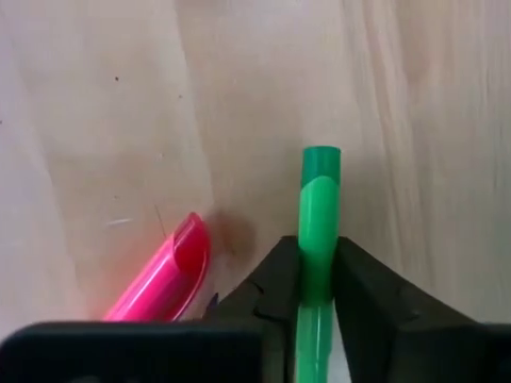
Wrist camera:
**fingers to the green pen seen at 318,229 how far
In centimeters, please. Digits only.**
2.0

